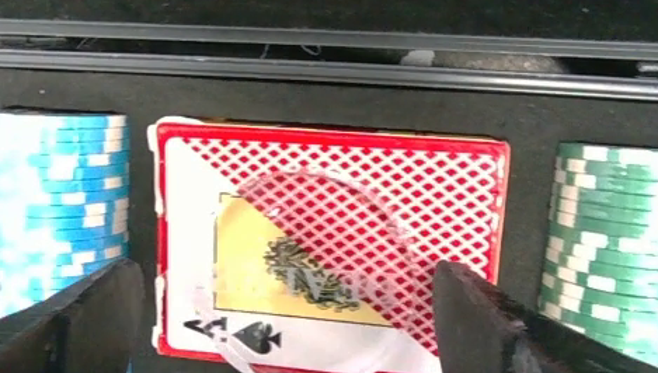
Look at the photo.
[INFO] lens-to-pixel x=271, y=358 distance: 0.16 m
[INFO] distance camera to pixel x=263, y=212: 0.16 m
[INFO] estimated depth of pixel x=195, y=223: 0.16 m
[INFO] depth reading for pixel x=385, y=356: 0.16 m
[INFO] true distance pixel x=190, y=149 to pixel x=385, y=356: 0.07 m
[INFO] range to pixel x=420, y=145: 0.15 m
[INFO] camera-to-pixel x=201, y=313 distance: 0.17 m
